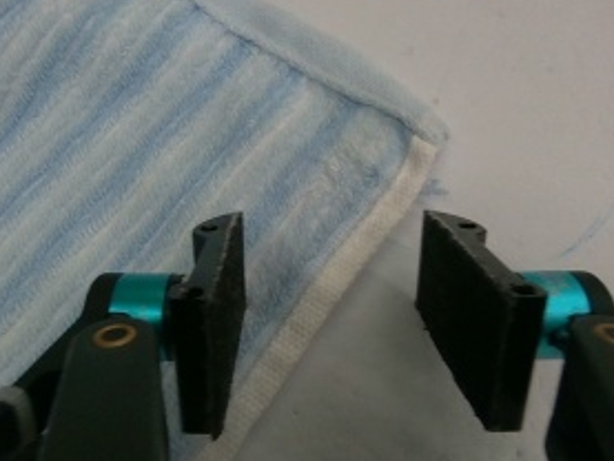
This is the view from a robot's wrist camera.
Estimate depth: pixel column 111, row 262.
From the viewpoint of this photo, pixel column 111, row 262 is 9.9 centimeters away.
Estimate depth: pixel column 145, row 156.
From the viewpoint of this photo, pixel column 145, row 156 is 12.7 centimeters away.
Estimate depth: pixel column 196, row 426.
From the viewpoint of this photo, pixel column 196, row 426 is 7.3 centimeters away.
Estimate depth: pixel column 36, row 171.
From the viewpoint of this photo, pixel column 36, row 171 is 12.6 centimeters away.
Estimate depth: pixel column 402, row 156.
From the viewpoint of this photo, pixel column 402, row 156 is 12.5 centimeters away.
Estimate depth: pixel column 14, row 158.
From the viewpoint of this photo, pixel column 14, row 158 is 12.8 centimeters away.
